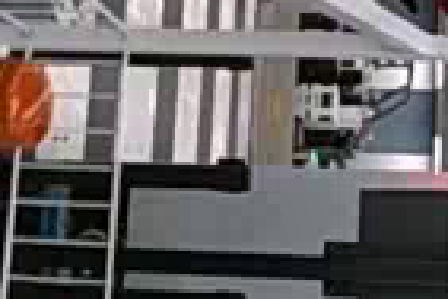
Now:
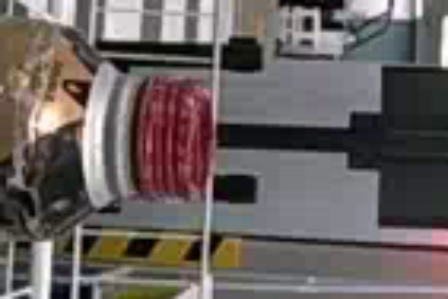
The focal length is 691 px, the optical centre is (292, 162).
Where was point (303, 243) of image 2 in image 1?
out of view
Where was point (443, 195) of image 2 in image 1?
out of view
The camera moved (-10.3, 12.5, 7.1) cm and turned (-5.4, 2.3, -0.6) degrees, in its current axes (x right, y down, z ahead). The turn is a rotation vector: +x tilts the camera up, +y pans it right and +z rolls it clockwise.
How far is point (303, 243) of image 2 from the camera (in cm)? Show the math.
In image 1: out of view, so can't triangulate
Depth by eye ~ 210.2 cm
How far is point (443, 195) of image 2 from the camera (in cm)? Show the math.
In image 1: out of view, so can't triangulate
Depth by eye ~ 138.4 cm
